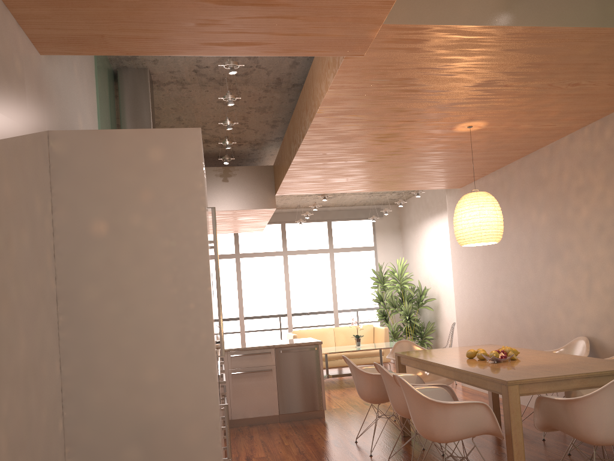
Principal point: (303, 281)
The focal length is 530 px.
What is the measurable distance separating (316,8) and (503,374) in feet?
8.07

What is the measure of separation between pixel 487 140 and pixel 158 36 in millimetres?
3633

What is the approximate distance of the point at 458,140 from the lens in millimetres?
5018

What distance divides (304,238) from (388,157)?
20.0ft

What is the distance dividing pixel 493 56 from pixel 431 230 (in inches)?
278

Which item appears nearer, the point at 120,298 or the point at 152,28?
the point at 152,28

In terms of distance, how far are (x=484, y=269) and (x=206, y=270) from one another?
5.07 metres

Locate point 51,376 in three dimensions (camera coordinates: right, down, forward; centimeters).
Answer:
(-112, 42, 236)

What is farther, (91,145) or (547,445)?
(547,445)

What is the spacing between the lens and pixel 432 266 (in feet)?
33.6

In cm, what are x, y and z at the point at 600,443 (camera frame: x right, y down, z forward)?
(172, 94, 306)

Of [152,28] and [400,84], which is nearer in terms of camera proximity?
[152,28]

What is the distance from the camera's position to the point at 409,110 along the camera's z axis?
4107 mm

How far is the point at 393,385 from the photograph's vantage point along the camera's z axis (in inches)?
159

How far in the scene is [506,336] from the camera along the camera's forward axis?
641 centimetres

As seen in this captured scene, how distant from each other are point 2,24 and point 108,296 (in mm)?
1192

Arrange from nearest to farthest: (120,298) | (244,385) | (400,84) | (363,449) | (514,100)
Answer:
(120,298), (400,84), (514,100), (363,449), (244,385)

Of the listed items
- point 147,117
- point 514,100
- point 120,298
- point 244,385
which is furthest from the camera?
point 244,385

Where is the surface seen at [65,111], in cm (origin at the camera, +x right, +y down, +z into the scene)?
(-129, -92, 286)

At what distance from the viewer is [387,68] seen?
3317mm

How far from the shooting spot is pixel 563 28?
2.96m

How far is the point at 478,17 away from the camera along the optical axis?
9.38ft

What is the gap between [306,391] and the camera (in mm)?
6171
